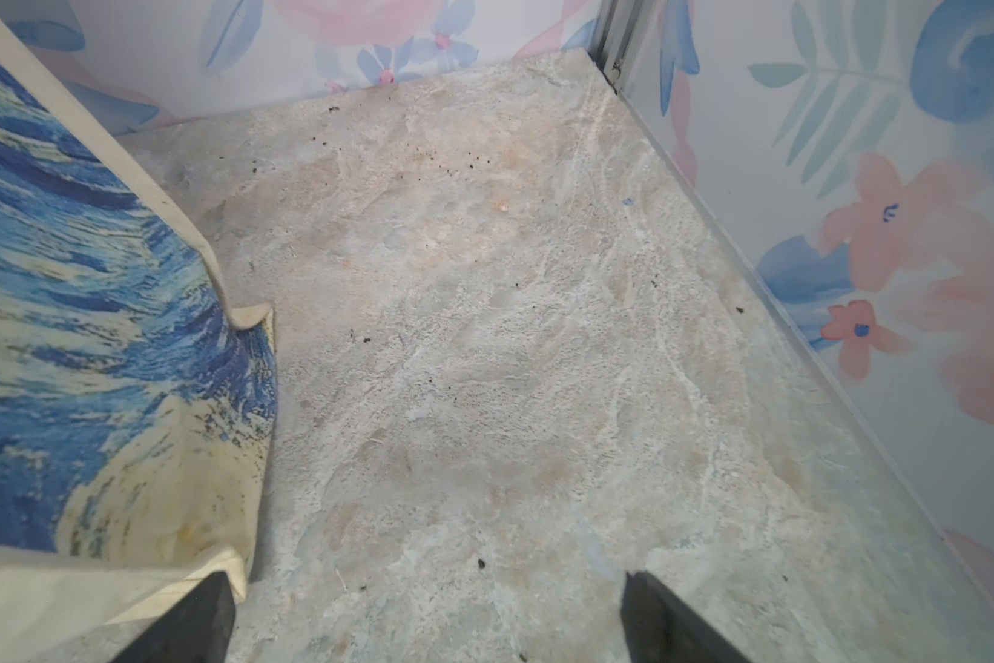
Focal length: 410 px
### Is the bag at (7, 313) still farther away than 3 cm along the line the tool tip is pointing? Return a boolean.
True

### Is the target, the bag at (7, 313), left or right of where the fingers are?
Left

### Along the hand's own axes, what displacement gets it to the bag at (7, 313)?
Left by 12.6 cm, up by 4.7 cm, forward by 4.8 cm

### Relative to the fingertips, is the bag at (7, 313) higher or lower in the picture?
Higher

